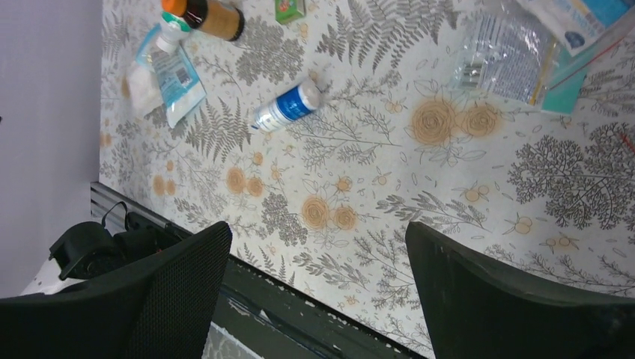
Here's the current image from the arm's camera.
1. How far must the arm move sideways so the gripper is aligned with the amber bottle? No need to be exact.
137 millimetres left
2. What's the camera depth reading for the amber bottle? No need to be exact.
401 millimetres
